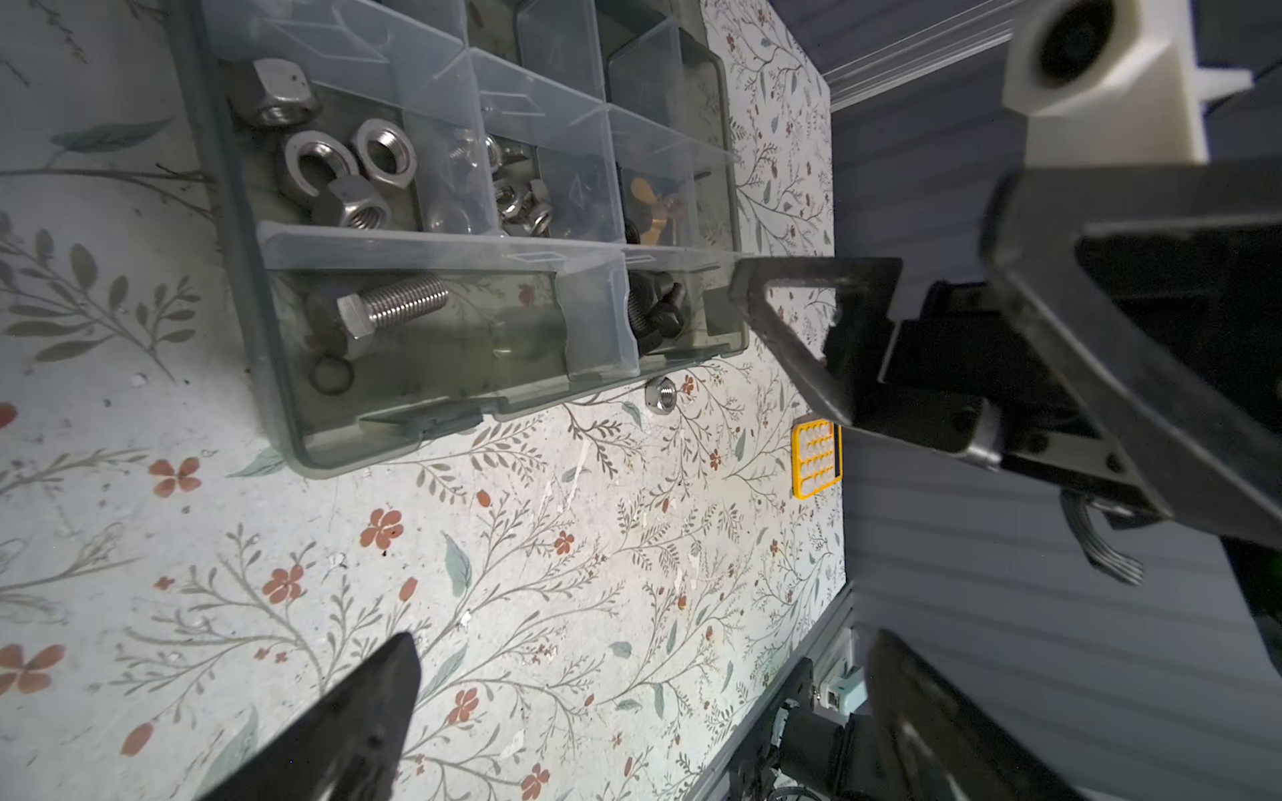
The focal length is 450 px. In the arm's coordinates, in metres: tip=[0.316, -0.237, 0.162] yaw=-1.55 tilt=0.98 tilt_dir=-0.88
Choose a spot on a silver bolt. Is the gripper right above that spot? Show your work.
Silver bolt: pixel (392, 306)
Where the gripper would land: (367, 550)
Gap right in the picture ≈ -0.003 m
Gap up in the picture ≈ 0.092 m
Picture right, in the arm's axes = (cos(yaw), sin(yaw)) = (cos(-1.55), sin(-1.55)) = (0.021, -1.000)
Picture up, in the arm's axes = (-sin(yaw), cos(yaw)) = (1.000, 0.021)
Move = gap right * picture right + gap up * picture up = -0.003 * (0.021, -1.000) + 0.092 * (1.000, 0.021) = (0.092, 0.005) m
New position = tip + move = (0.316, -0.237) + (0.092, 0.005) = (0.408, -0.232) m
Distance to move = sqrt(0.092^2 + 0.005^2) = 0.092 m
Lined up (within 0.02 m)? 0.092 >= 0.02, so no
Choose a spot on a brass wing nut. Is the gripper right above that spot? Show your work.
Brass wing nut: pixel (642, 189)
Where the gripper would land: (367, 550)
Gap right in the picture ≈ 0.156 m
Gap up in the picture ≈ 0.203 m
Picture right, in the arm's axes = (cos(yaw), sin(yaw)) = (cos(-1.55), sin(-1.55)) = (0.021, -1.000)
Picture up, in the arm's axes = (-sin(yaw), cos(yaw)) = (1.000, 0.021)
Move = gap right * picture right + gap up * picture up = 0.156 * (0.021, -1.000) + 0.203 * (1.000, 0.021) = (0.206, -0.152) m
New position = tip + move = (0.316, -0.237) + (0.206, -0.152) = (0.522, -0.389) m
Distance to move = sqrt(0.206^2 + (-0.152)^2) = 0.256 m
Lined up (within 0.02 m)? 0.256 >= 0.02, so no
